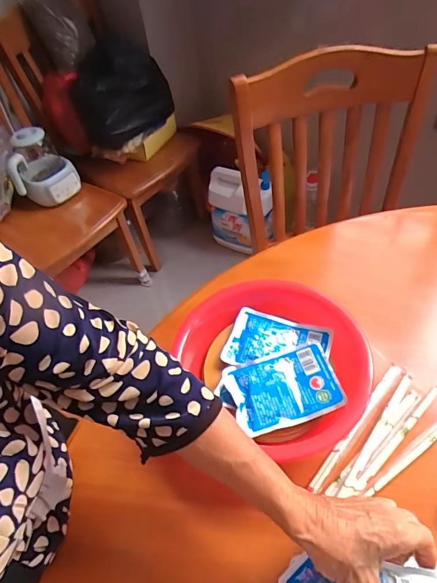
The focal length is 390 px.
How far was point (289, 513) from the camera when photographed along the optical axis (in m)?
0.30

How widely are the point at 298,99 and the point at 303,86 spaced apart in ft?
0.08

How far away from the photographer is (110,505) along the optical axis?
0.44 metres

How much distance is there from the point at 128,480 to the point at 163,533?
0.229 ft

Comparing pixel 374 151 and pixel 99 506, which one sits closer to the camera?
pixel 99 506

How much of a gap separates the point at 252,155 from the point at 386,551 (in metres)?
0.75

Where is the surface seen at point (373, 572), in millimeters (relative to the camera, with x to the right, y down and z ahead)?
(121, 219, 303)

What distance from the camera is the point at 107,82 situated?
123.7 centimetres

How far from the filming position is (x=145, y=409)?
327 mm

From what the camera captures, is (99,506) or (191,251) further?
(191,251)

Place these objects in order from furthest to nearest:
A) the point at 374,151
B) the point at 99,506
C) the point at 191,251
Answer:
the point at 191,251, the point at 374,151, the point at 99,506

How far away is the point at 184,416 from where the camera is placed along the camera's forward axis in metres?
0.32

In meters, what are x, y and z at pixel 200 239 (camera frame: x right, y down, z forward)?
(-0.081, -0.231, 1.716)

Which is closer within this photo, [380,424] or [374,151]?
[380,424]

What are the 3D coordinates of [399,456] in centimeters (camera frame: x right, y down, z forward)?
(20.3, 18.5, 43.6)

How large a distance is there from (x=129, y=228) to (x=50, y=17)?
0.71 meters

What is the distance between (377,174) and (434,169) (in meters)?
0.25

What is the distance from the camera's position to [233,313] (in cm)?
54.4

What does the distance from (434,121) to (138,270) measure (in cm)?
117.5

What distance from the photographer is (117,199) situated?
4.262 ft

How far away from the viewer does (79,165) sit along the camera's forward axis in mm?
1480

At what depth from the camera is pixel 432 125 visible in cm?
128.7

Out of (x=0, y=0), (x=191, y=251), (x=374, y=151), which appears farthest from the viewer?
(x=191, y=251)
